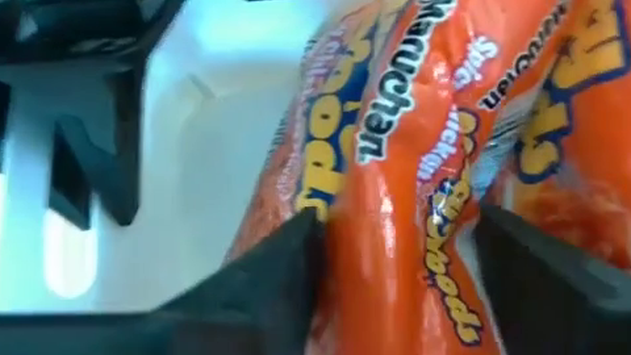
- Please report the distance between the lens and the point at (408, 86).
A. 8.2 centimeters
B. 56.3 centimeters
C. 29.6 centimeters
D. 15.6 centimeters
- A
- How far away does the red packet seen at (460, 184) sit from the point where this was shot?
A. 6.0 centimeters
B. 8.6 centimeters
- B
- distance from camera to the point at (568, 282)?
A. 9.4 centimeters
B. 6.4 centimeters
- B
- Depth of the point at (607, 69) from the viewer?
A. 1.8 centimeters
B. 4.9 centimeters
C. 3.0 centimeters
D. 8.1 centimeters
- D
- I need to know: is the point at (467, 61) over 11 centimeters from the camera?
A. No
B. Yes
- A
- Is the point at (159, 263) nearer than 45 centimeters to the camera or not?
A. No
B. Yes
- B
